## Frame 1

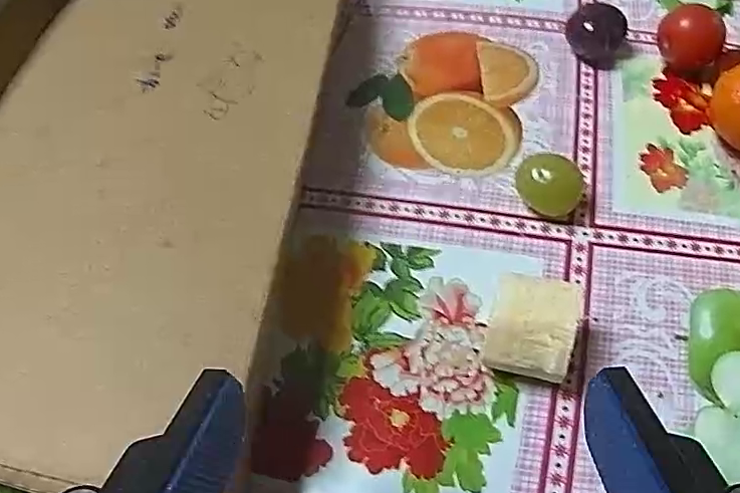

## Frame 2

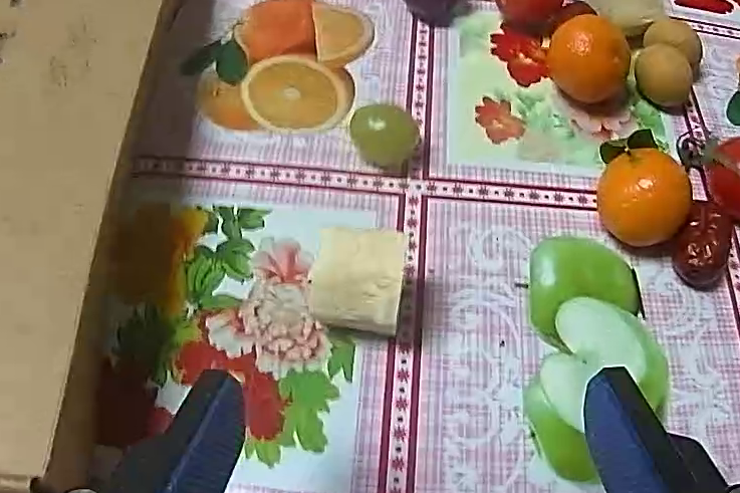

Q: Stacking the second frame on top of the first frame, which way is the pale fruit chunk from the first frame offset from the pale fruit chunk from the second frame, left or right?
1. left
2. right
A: 2. right
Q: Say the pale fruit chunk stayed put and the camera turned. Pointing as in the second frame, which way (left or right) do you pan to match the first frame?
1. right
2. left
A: 2. left
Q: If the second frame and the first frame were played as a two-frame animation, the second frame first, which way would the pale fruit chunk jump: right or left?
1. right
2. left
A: 1. right
